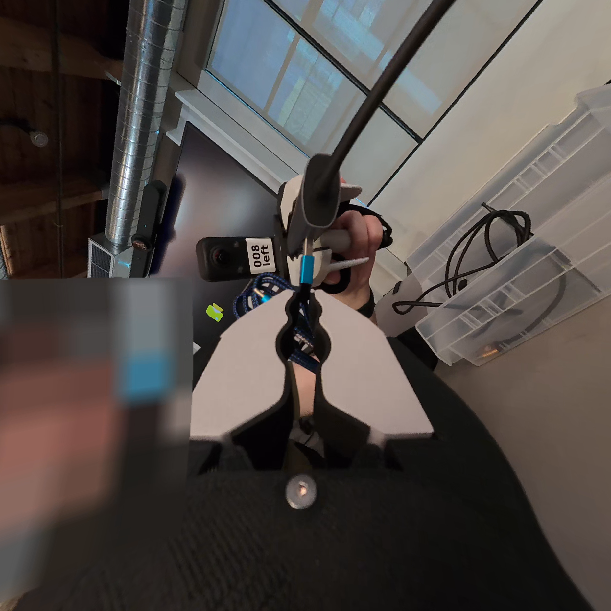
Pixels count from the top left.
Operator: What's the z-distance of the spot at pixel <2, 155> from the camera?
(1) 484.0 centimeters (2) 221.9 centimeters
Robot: (2) 221.9 centimeters
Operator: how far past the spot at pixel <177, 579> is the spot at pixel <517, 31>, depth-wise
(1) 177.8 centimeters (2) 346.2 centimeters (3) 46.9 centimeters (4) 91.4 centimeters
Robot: (1) 177.8 centimeters
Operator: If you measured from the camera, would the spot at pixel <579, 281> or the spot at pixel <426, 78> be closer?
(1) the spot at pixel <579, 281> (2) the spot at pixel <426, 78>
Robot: (1) the spot at pixel <579, 281>
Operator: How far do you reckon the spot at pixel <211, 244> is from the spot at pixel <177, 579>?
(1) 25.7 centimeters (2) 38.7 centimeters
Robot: (1) 25.7 centimeters
